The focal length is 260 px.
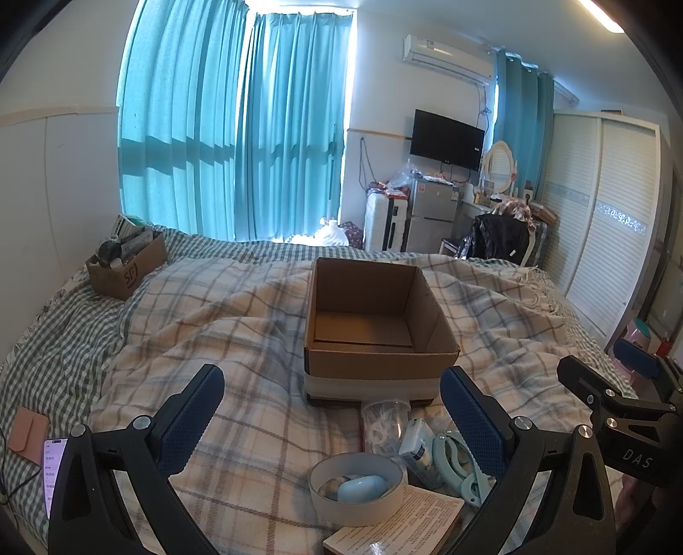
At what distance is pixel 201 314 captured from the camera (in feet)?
1.238

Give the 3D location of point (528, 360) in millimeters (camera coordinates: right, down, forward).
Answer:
(302, 103, 311)

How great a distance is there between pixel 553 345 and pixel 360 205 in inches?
84.74

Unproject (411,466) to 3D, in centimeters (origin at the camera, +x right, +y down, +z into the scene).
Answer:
(8.1, 17.7, 21.7)

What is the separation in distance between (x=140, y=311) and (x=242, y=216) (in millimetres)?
2086

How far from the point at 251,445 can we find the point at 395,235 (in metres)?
1.986

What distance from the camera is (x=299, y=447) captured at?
241 millimetres

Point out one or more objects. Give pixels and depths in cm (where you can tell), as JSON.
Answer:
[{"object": "pink pouch", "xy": [29, 431]}, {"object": "light blue case", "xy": [363, 486], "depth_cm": 19.5}, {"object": "tissue pack", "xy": [416, 443], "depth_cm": 22.0}, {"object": "clear plastic cup", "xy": [384, 422]}, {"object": "phone", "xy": [53, 469]}, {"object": "printed booklet", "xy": [396, 530]}]

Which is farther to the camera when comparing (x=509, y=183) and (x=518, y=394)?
(x=509, y=183)

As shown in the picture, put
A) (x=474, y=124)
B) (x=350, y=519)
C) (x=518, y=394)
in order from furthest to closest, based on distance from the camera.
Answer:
(x=474, y=124) → (x=518, y=394) → (x=350, y=519)

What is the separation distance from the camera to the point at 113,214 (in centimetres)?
62.4

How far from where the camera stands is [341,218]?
7.727 feet

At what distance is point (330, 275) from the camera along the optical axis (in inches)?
18.88

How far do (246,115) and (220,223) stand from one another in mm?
1046

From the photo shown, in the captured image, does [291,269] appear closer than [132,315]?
No

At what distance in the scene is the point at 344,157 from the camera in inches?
82.41

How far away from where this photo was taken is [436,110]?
1.814m

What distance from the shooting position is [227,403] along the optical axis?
252 mm
